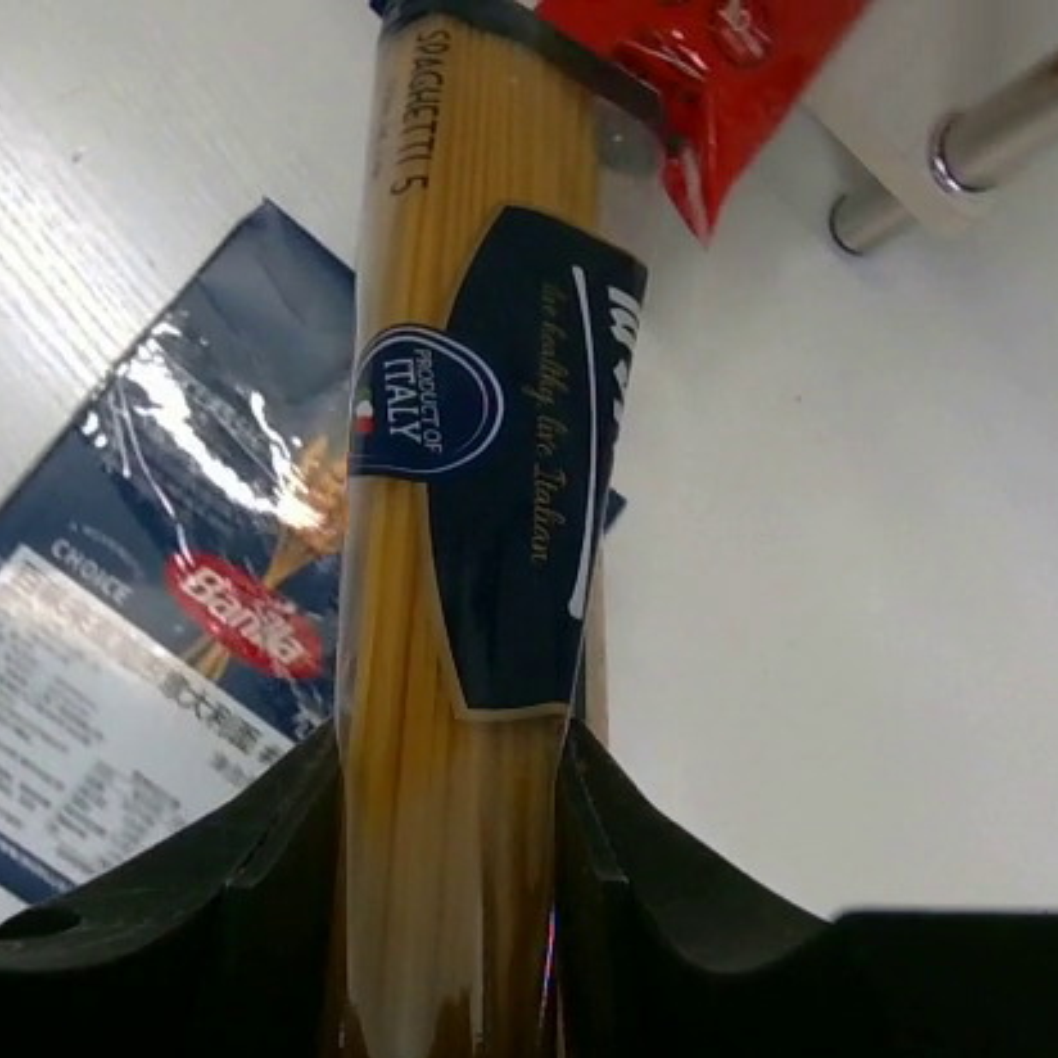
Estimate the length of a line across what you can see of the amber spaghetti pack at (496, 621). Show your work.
Actual size ≈ 3.5 cm
Opposite edges: (343, 609), (586, 628)
Apparent size = √((586 - 343)² + (628 - 609)²) = 244 px
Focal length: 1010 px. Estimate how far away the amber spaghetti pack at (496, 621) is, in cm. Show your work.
Depth = focal length · actual size / apparent size = 1010 · 3.5 / 244 = 14.5 cm
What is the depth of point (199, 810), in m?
0.280
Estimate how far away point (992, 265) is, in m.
0.423
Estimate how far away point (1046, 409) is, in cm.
43.0
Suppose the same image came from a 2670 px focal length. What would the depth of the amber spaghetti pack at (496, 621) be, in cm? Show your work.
Depth = focal length · actual size / apparent size = 2670 · 3.5 / 244 = 38.3 cm
